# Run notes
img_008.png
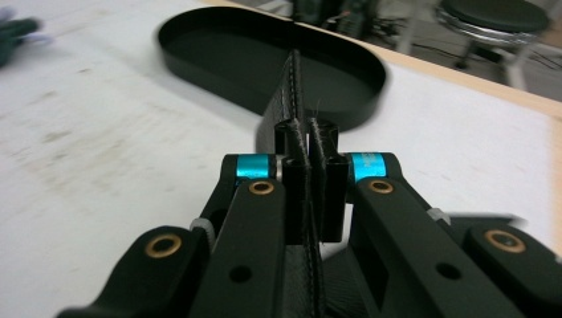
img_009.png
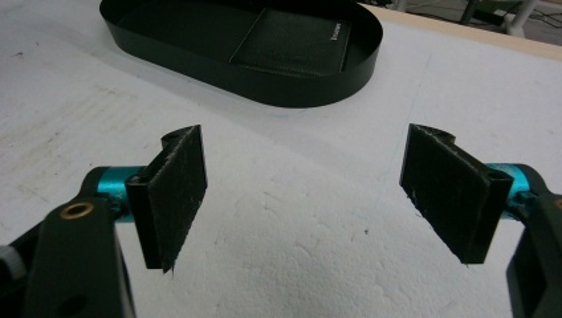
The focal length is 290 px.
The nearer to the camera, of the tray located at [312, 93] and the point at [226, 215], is the point at [226, 215].
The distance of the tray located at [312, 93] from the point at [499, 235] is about 15.0 cm.
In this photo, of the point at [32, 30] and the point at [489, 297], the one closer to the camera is the point at [489, 297].
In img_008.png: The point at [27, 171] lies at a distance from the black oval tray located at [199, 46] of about 24.4 cm.
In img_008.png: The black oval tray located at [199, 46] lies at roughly 39.1 cm from the camera.
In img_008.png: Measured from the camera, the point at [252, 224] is 6.3 cm away.
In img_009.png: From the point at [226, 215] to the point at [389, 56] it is 21.9 cm.
